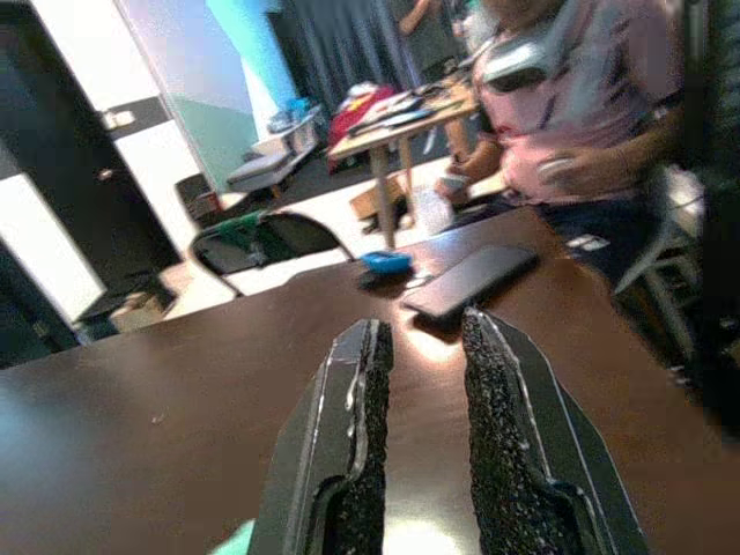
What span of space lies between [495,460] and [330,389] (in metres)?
0.029

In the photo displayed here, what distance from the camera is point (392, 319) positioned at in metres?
0.531

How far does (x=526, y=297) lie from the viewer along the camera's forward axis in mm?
478

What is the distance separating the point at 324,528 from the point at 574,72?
101.5cm

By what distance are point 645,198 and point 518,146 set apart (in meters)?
0.277

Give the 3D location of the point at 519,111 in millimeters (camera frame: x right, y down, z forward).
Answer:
(306, -348, 1000)

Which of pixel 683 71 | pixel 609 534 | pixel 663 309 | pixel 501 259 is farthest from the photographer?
pixel 663 309

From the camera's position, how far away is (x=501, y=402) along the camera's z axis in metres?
0.080

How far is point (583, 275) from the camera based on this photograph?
0.474m

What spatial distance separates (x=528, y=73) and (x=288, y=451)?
3.266ft

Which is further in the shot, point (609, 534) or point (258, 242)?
point (258, 242)

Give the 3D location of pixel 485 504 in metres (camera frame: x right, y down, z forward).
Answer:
(0.019, 0.039, 0.081)

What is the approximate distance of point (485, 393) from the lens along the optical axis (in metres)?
0.087

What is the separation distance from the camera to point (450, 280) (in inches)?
20.82

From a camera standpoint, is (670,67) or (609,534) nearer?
(609,534)

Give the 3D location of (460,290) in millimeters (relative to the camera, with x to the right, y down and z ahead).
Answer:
(91, 14, 503)

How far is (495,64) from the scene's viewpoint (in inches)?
37.67

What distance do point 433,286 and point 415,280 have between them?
6.3cm

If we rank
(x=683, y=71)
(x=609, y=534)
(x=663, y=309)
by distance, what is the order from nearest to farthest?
(x=609, y=534)
(x=683, y=71)
(x=663, y=309)

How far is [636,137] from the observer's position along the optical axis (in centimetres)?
93.6

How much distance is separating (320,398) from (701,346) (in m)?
1.121

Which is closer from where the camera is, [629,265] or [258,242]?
[629,265]

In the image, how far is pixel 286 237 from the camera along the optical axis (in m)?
1.141
